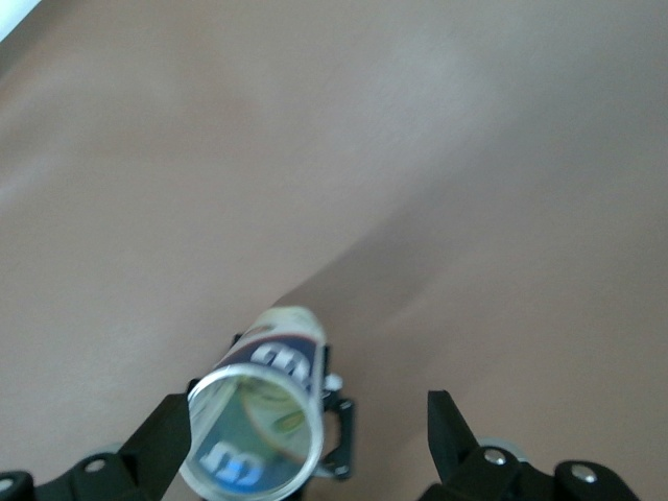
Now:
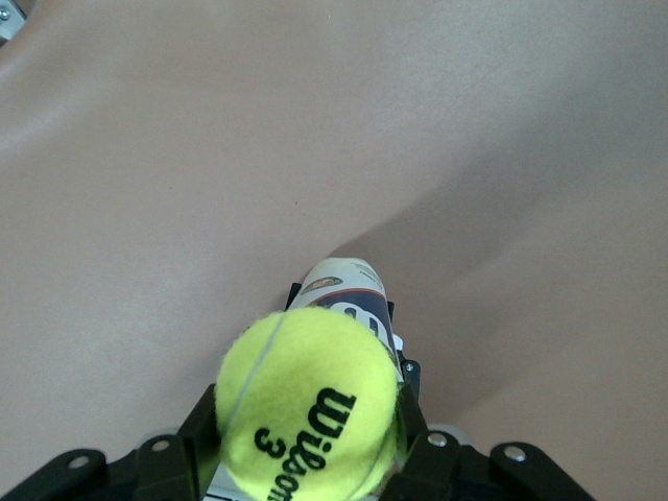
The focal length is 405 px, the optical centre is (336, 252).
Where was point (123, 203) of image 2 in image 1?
[75, 267]
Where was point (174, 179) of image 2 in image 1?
[125, 243]
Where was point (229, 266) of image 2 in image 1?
[179, 321]
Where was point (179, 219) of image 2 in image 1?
[130, 280]
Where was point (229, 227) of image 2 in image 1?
[178, 284]
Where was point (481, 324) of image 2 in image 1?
[415, 358]
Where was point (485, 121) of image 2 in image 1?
[401, 180]
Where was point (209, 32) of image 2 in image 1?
[155, 113]
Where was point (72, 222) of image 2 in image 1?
[22, 289]
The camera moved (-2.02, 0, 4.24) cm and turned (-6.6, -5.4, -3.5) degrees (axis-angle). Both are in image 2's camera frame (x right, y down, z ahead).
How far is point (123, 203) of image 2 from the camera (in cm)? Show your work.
In image 1: (75, 267)
Lens distortion: small
Corrected for the turn = (75, 267) rotated by (6.6, 5.4, 3.5) degrees = (126, 207)
Shift in y = 207 - 203 = 4 px, too small to triangulate
Estimated depth ≈ 38.3 cm
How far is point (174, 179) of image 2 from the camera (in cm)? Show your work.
In image 1: (125, 243)
Lens distortion: small
Corrected for the turn = (125, 243) rotated by (6.6, 5.4, 3.5) degrees = (172, 186)
Shift in y = 186 - 179 = 7 px, too small to triangulate
Estimated depth ≈ 37.6 cm
